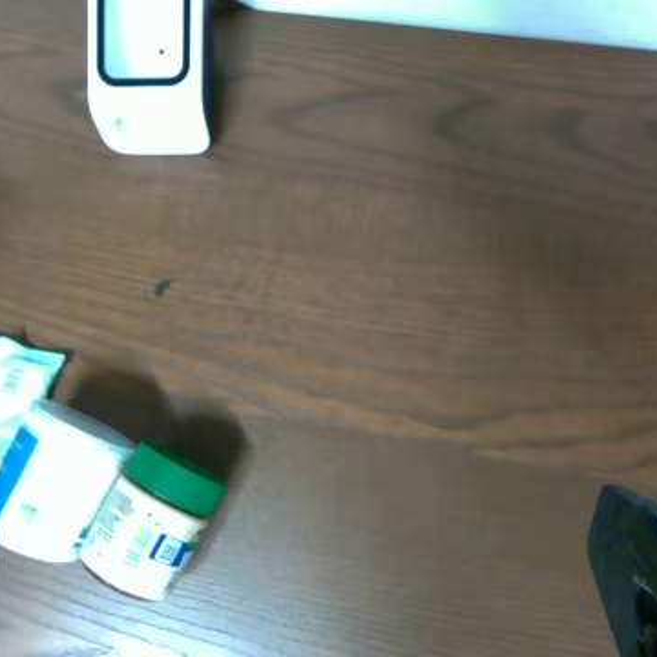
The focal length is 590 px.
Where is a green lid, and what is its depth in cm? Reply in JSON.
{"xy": [179, 482], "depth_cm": 37.5}
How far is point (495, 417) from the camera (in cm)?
42.5
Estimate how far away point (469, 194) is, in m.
0.47
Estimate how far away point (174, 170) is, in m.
0.50
